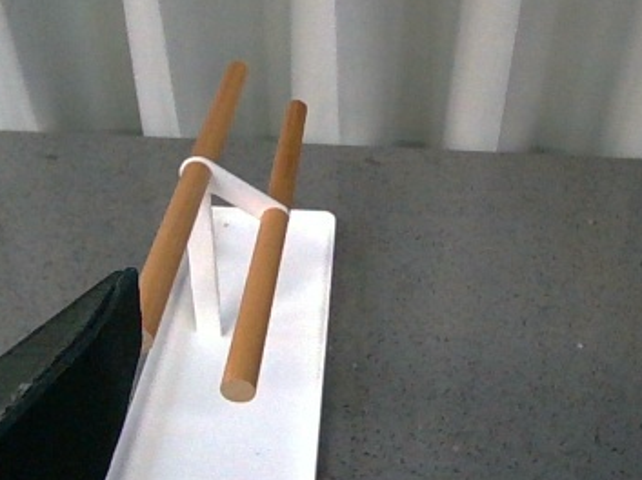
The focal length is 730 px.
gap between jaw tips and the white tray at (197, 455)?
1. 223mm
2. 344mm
2.
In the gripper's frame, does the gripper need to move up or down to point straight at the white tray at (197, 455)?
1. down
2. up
1.
